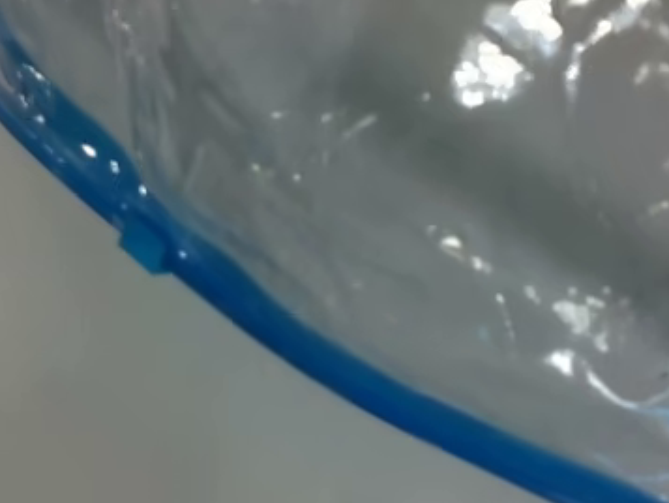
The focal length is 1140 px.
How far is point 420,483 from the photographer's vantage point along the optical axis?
21.7 centimetres

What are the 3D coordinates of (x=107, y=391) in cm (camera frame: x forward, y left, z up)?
(28.4, 5.6, -3.5)

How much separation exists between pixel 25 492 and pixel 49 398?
0.099 feet

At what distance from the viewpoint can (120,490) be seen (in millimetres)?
283

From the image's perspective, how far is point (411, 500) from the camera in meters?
0.219

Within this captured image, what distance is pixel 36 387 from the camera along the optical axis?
12.00 inches

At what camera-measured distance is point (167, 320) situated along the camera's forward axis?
270 mm

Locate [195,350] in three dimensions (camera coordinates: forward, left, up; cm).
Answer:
(26.4, 3.2, -2.3)

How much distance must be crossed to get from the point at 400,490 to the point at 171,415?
7.0 cm

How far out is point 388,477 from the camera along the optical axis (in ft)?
0.728

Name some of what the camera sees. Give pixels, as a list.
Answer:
- strip (371, 387)
- small blue slider (143, 246)

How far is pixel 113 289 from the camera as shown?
0.929 ft

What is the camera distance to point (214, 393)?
0.849ft
